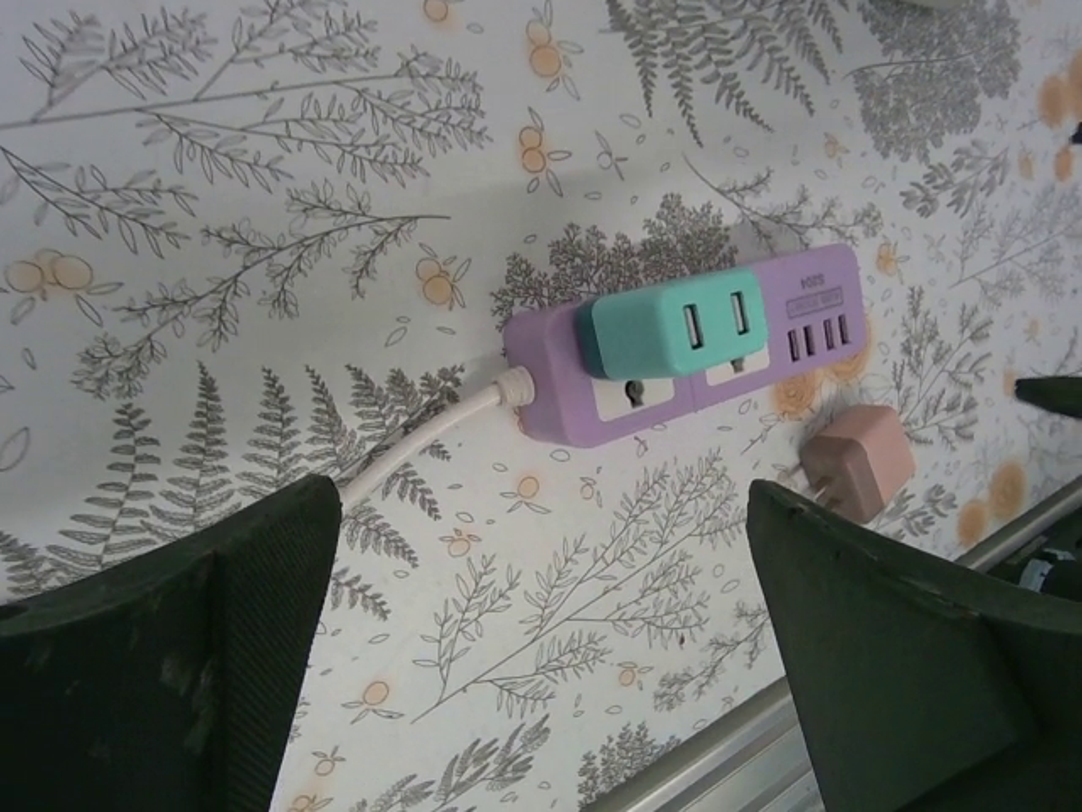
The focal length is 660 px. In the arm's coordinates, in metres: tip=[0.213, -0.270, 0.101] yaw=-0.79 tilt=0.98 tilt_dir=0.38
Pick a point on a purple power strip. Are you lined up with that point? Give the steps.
Purple power strip: at (814, 296)
Spot straight below the gripper: (412, 461)
Error right in the picture ≈ 0.161 m
Error up in the picture ≈ 0.063 m
Picture right, in the arm's axes = (cos(yaw), sin(yaw)) = (cos(-0.79), sin(-0.79)) = (0.704, -0.710)
Picture up, in the arm's axes = (-sin(yaw), cos(yaw)) = (0.710, 0.704)
Move = error right × picture right + error up × picture up = 0.161 × (0.704, -0.710) + 0.063 × (0.710, 0.704) = (0.158, -0.070) m
New position = tip + move = (0.213, -0.270) + (0.158, -0.070) = (0.371, -0.340) m
Length of the move = √(0.158² + (-0.070)²) = 0.173 m
Lined up (within 0.02 m)? 0.173 ≥ 0.02, so no
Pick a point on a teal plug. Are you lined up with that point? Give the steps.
Teal plug: at (678, 329)
Spot straight below the gripper: (412, 461)
Error right in the picture ≈ 0.050 m
Error up in the picture ≈ 0.039 m
Picture right, in the arm's axes = (cos(yaw), sin(yaw)) = (cos(-0.79), sin(-0.79)) = (0.704, -0.710)
Picture up, in the arm's axes = (-sin(yaw), cos(yaw)) = (0.710, 0.704)
Move = error right × picture right + error up × picture up = 0.050 × (0.704, -0.710) + 0.039 × (0.710, 0.704) = (0.063, -0.008) m
New position = tip + move = (0.213, -0.270) + (0.063, -0.008) = (0.276, -0.278) m
Length of the move = √(0.063² + (-0.008)²) = 0.064 m
Lined up (within 0.02 m)? 0.064 ≥ 0.02, so no
